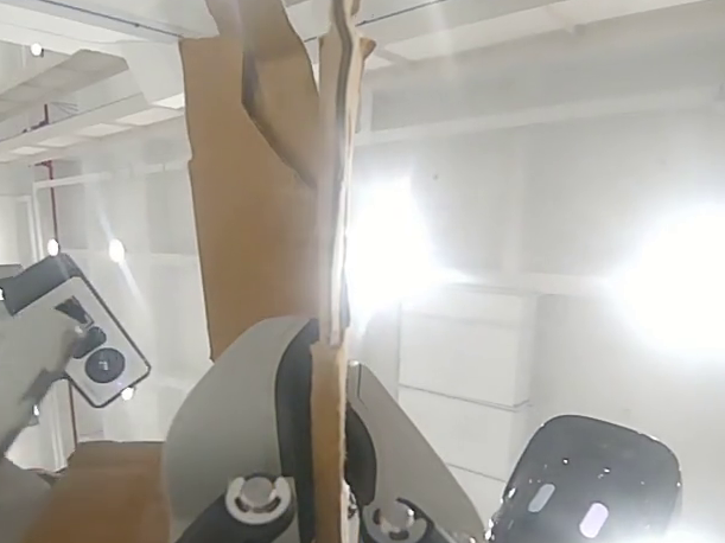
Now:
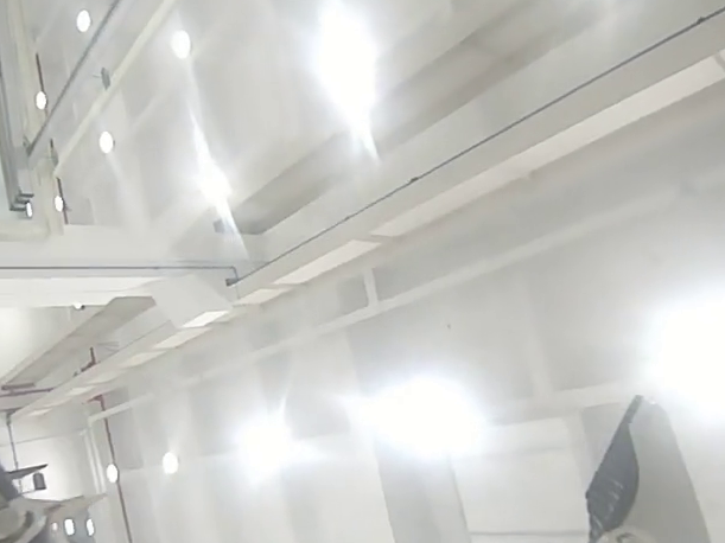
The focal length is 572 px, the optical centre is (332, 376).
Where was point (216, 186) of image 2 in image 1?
out of view
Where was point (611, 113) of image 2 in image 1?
out of view
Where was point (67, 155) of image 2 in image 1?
out of view
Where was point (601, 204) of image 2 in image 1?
[638, 84]
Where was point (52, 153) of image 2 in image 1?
out of view
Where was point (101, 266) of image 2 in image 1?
[69, 8]
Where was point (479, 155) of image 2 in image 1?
out of view
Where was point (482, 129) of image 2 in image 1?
out of view
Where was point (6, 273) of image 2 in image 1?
out of view
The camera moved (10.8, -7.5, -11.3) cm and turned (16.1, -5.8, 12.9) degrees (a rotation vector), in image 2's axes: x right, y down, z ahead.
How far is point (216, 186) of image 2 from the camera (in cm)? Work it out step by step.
In image 1: out of view, so can't triangulate
Depth by eye ~ 578.1 cm
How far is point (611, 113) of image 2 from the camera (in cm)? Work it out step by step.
In image 1: out of view, so can't triangulate
Depth by eye ~ 361.8 cm
